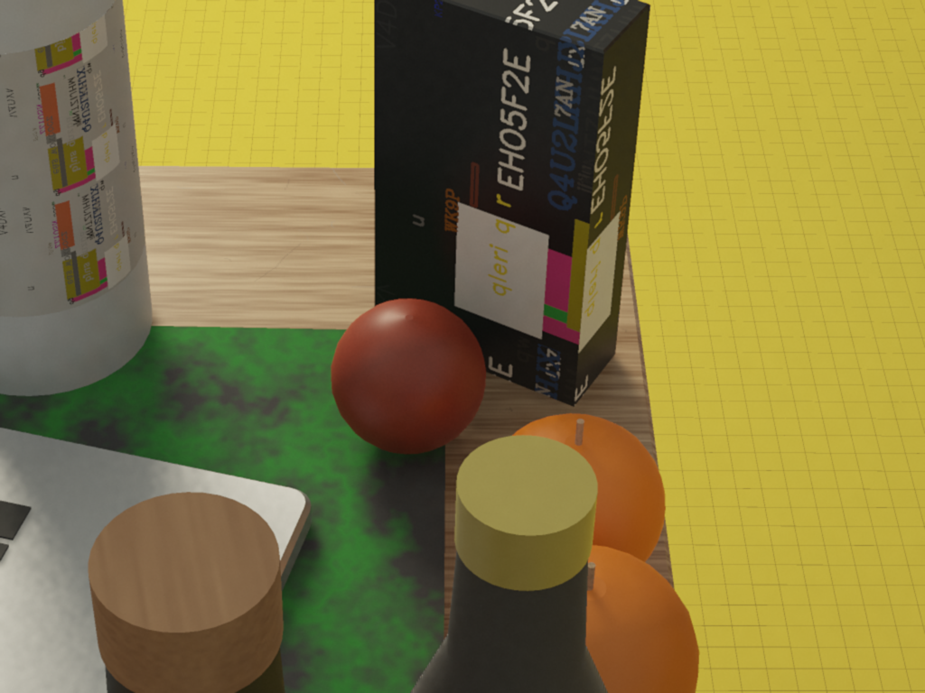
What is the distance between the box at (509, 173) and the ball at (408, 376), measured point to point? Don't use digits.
eight centimetres
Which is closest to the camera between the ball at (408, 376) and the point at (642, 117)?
the ball at (408, 376)
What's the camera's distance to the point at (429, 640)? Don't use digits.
seventy-one centimetres
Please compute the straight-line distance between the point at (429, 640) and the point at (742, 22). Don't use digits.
one hundred eighty-five centimetres
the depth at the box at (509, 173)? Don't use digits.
seventy-four centimetres
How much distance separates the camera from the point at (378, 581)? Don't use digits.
seventy-two centimetres
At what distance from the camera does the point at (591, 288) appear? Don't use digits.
seventy-seven centimetres
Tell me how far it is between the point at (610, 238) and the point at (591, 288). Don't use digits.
two centimetres
